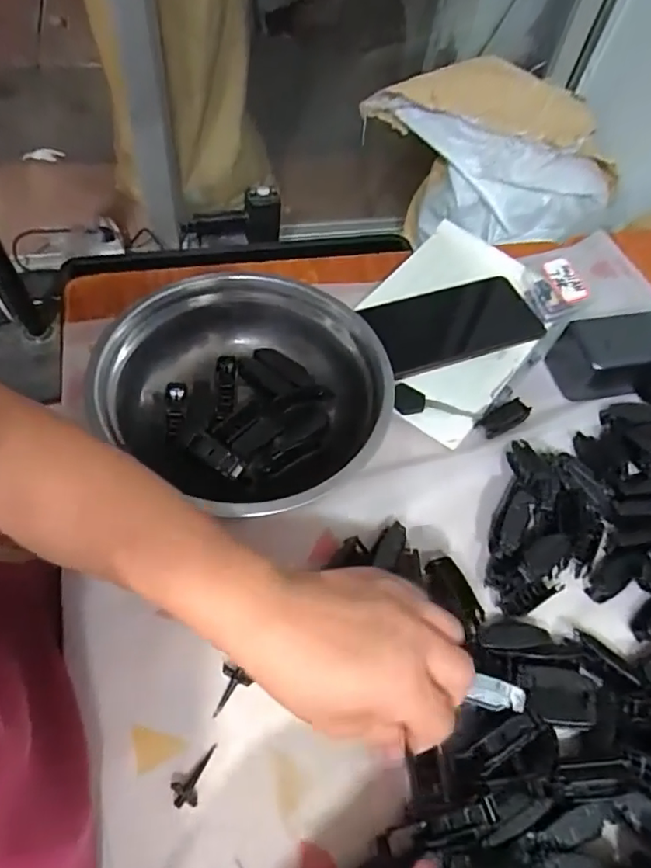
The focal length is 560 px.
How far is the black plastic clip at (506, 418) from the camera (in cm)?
45.0
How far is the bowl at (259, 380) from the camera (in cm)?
41.2
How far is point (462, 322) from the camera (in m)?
0.491
